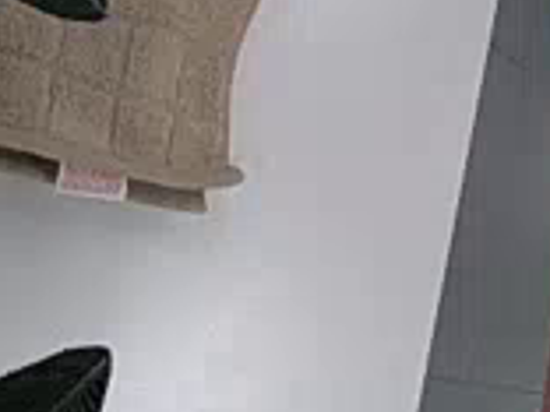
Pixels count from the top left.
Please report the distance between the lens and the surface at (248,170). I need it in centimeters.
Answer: 37.6
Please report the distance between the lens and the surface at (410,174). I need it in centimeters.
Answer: 44.9
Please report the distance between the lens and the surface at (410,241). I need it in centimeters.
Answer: 45.1
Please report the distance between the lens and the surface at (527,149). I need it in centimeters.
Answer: 196.6
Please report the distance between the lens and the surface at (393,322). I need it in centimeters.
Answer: 44.3
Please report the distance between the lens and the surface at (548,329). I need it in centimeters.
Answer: 207.4
